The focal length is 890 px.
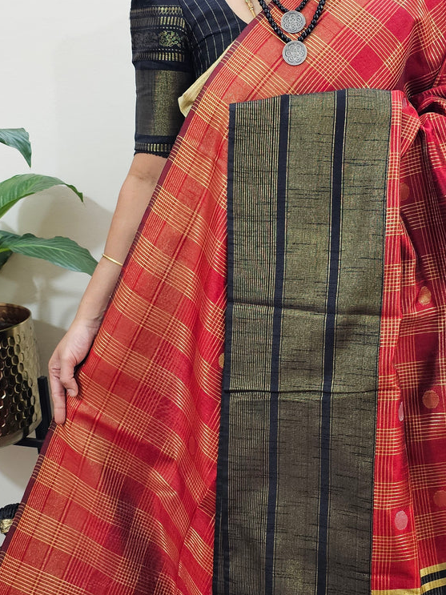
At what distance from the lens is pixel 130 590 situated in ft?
3.53

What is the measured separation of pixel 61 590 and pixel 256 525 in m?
0.25

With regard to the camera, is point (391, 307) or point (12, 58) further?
point (12, 58)

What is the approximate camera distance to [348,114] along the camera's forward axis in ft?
3.28

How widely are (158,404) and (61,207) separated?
0.60 m

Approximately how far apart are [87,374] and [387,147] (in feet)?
1.46

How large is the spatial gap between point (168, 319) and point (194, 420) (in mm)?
124

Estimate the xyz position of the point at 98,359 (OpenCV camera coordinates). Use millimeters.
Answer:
(-148, 74, 1080)

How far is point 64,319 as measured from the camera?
63.9 inches

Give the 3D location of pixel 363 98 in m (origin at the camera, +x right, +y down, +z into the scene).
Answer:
(0.16, -0.23, 1.00)

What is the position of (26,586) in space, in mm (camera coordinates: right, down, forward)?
(-227, 337, 1051)

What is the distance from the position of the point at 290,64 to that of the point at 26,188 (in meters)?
0.48

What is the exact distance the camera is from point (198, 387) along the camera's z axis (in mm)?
1039

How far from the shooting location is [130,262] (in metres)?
1.07

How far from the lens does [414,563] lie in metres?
0.95

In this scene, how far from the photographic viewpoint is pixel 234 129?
1.02 metres

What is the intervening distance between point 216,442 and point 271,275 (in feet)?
0.66

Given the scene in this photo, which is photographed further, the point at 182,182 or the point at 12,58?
the point at 12,58

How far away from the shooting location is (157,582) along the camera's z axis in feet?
3.54

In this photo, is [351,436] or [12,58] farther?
[12,58]

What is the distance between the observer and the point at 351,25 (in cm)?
106
